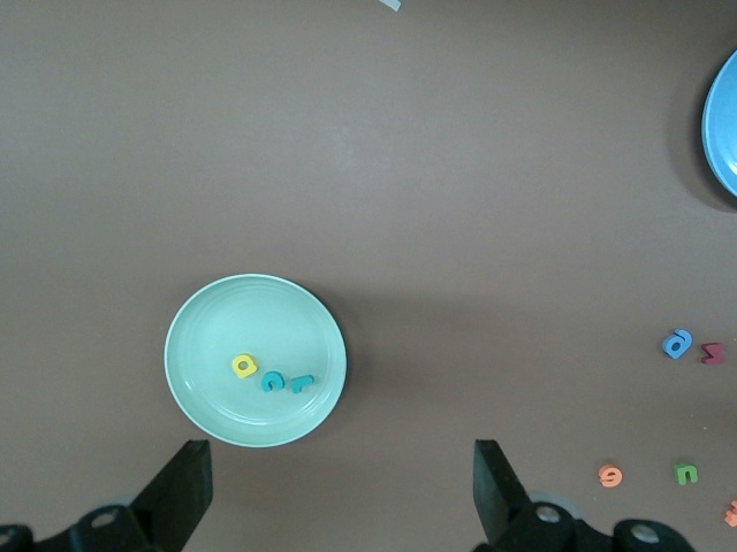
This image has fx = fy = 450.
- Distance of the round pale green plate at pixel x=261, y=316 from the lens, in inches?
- 19.7 in
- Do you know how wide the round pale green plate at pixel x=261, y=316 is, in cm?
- 19.8 cm
